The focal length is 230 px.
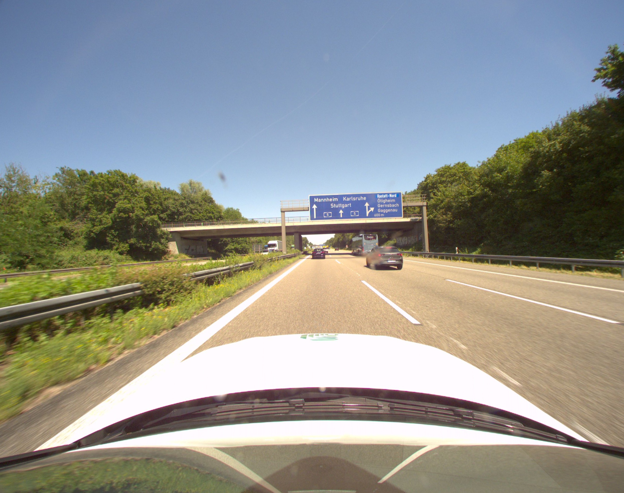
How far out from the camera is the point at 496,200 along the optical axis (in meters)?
23.8

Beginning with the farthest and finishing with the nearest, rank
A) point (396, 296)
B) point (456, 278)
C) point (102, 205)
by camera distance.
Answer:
point (102, 205), point (456, 278), point (396, 296)

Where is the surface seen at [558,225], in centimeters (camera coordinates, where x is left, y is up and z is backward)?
(-1858, 147, -1793)

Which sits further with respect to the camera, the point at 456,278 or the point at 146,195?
the point at 146,195

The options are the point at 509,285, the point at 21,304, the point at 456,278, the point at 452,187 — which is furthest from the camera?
the point at 452,187

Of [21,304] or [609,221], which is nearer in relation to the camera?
[21,304]

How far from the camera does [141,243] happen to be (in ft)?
127

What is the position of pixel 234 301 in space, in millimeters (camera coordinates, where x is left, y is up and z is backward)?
(2382, -1620, -6821)

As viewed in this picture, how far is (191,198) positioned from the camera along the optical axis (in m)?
62.0

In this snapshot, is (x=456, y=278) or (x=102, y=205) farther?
(x=102, y=205)

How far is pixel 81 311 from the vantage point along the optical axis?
4486mm

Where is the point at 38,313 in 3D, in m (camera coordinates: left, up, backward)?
(4.31, -1.04, -3.62)

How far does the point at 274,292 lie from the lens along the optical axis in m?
8.09

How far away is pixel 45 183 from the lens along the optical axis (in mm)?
43274

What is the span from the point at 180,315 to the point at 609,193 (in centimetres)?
2357

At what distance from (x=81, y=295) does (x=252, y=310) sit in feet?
10.3

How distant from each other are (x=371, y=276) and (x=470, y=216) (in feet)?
74.3

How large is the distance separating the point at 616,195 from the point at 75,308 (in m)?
23.7

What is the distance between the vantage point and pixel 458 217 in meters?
29.9

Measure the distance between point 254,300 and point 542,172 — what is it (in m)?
21.4

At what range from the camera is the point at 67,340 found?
303 cm

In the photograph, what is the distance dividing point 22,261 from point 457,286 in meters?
38.6

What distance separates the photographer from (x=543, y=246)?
61.1 feet
